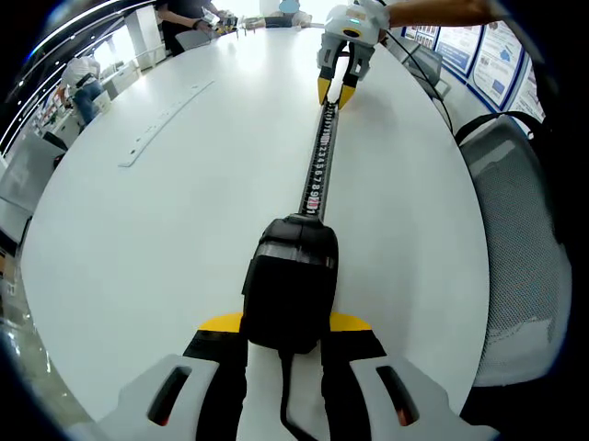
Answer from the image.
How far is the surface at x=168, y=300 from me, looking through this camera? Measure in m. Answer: 0.152 meters.
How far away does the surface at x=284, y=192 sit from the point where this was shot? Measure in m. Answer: 0.208 meters.
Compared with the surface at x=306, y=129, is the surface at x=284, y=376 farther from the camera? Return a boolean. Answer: False
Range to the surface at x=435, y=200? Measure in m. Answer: 0.209 meters.
